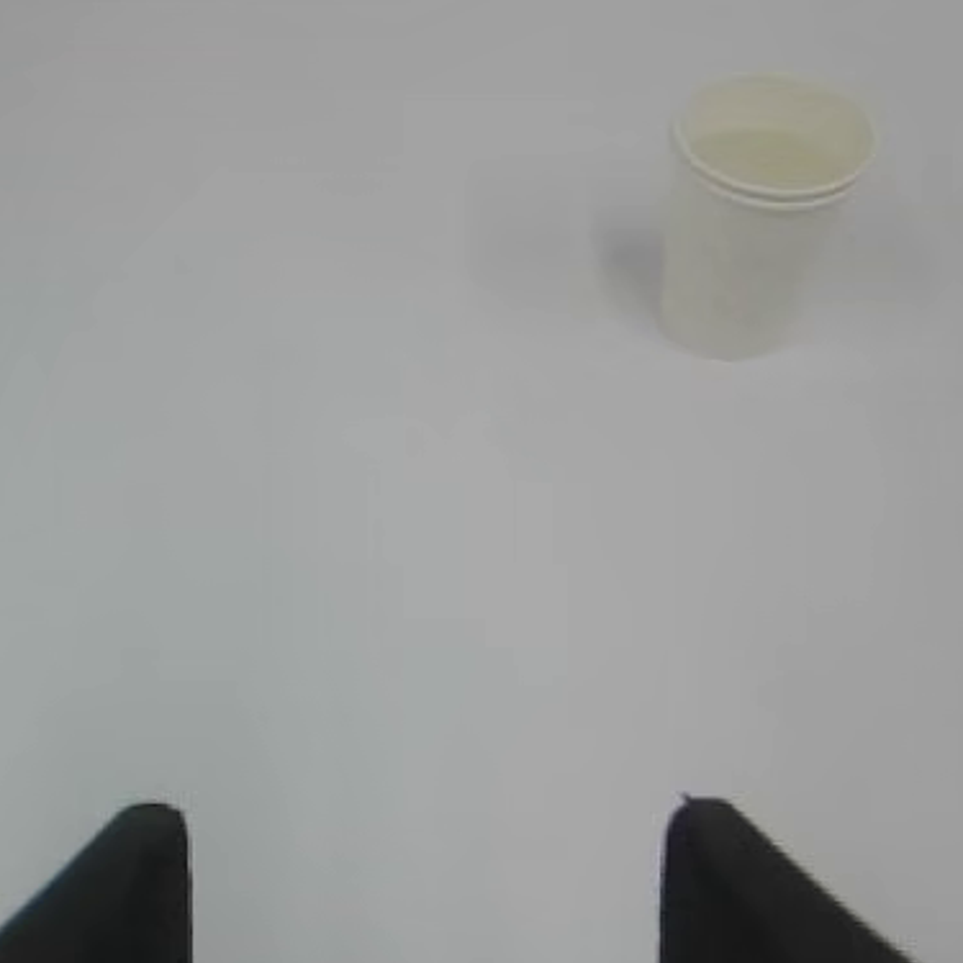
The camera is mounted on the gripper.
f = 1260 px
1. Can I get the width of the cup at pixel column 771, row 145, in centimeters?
5.7 cm
